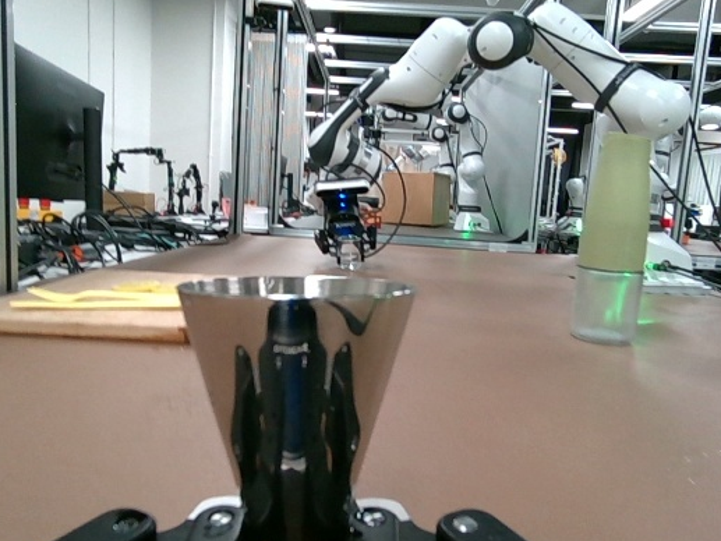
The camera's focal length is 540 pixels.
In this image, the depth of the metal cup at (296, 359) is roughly 9.4 cm.
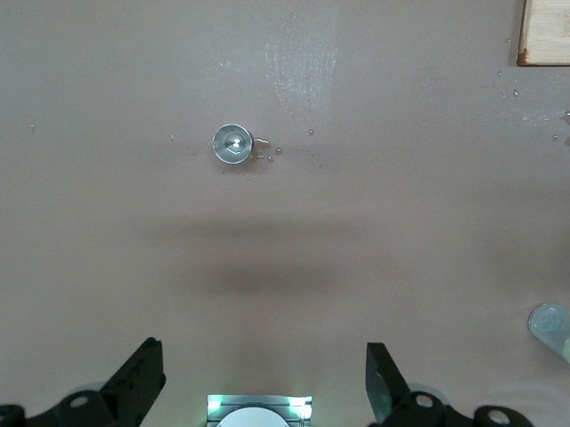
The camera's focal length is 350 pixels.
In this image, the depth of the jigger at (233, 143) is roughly 42.3 cm.
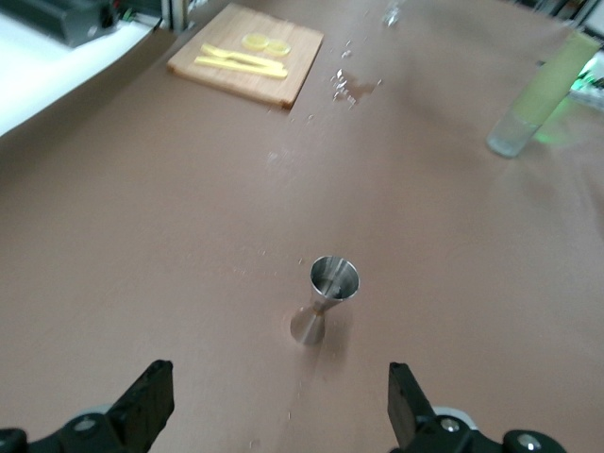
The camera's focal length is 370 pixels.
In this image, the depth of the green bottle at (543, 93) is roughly 64.6 cm.
